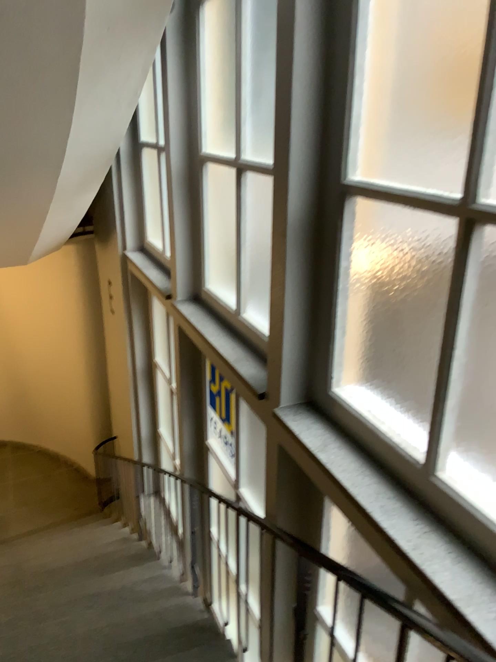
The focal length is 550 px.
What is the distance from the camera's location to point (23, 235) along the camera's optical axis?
4512 millimetres

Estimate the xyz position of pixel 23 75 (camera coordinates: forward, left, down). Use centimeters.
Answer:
(239, 97, -108)

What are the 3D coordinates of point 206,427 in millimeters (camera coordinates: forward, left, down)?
(4027, 295, 755)

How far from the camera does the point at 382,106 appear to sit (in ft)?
6.78

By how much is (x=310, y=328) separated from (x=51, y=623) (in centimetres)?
273

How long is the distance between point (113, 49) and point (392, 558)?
7.64 ft

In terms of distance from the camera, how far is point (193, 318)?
139 inches

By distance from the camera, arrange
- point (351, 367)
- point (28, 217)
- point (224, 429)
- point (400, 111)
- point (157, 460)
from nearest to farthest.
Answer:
point (400, 111), point (351, 367), point (224, 429), point (28, 217), point (157, 460)

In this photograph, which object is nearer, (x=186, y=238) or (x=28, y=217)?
(x=186, y=238)

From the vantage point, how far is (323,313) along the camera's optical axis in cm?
227

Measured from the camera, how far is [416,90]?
77.9 inches

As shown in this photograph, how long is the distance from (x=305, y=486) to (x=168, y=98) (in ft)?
8.12

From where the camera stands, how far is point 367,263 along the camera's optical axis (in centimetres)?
218

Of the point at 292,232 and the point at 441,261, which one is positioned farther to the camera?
the point at 292,232

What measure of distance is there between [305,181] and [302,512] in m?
1.56

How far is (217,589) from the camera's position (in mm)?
3365

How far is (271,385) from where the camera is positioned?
247 centimetres

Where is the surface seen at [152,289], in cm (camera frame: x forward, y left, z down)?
(441, 76, -27)

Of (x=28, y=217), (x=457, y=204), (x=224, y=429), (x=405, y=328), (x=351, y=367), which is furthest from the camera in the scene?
(x=28, y=217)

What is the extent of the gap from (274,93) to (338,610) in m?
2.26

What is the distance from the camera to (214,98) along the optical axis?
137 inches

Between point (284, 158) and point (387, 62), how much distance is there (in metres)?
0.50

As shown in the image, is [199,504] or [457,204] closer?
[457,204]
